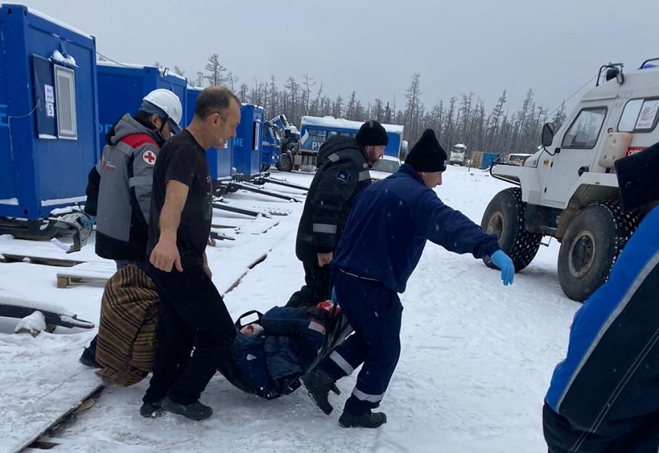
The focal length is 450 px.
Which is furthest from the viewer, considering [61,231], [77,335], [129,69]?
[129,69]

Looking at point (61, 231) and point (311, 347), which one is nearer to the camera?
point (311, 347)

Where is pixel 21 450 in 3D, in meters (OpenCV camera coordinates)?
(-1.56, 1.14, 2.31)

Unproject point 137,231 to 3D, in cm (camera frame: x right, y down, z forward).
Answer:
(-130, 4, 309)

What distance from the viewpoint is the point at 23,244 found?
21.3 feet

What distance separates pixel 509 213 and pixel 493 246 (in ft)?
19.1

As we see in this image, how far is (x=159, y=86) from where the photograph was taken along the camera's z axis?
8.54 metres

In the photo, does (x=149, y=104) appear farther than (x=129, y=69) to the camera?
No

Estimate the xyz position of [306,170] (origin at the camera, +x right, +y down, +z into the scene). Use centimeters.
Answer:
(-150, -360, 2895)

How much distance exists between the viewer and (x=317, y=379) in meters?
2.93

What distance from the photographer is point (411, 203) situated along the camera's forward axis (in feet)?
8.45

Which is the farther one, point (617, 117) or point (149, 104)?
point (617, 117)

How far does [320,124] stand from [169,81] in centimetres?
1932

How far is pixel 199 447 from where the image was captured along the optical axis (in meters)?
2.49

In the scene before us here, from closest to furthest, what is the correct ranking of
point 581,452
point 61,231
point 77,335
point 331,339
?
point 581,452 < point 331,339 < point 77,335 < point 61,231

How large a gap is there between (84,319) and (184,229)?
6.78 feet

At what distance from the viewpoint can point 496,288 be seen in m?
6.52

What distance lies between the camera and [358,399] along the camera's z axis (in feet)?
9.31

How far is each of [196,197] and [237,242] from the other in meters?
5.75

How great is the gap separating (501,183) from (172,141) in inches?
1202

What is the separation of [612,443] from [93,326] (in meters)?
3.70

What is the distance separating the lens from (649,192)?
1170 millimetres

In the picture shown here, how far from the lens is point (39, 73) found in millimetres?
5957
